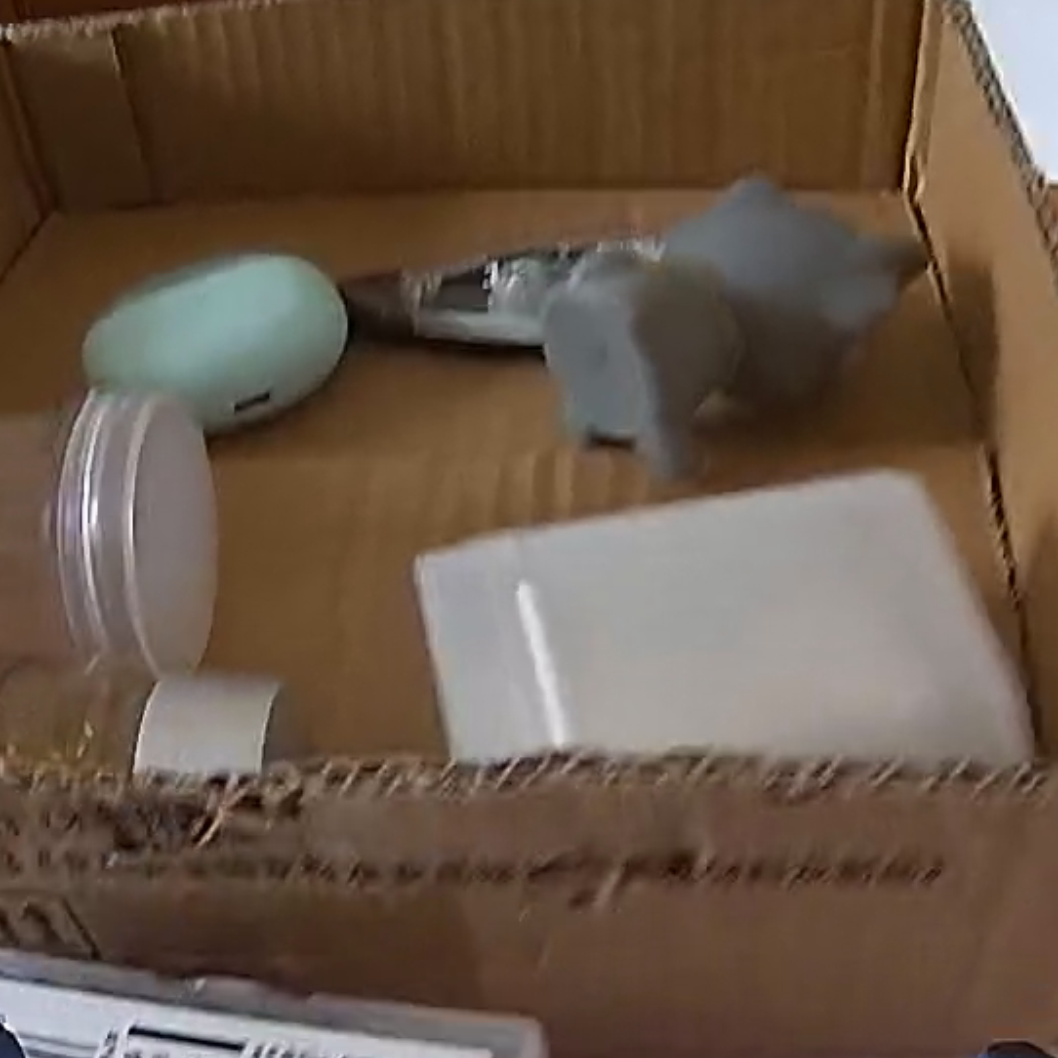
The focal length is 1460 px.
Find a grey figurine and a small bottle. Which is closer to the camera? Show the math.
Grey figurine: pixel (750, 305), depth ≈ 26.9 cm
Small bottle: pixel (112, 719), depth ≈ 21.2 cm
Depths: 21.2 < 26.9
Closer to the camera: small bottle
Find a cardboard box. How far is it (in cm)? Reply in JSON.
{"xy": [643, 904], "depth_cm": 18.6}
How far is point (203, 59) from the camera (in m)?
0.34
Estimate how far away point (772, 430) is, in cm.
29.4
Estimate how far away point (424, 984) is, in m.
0.21
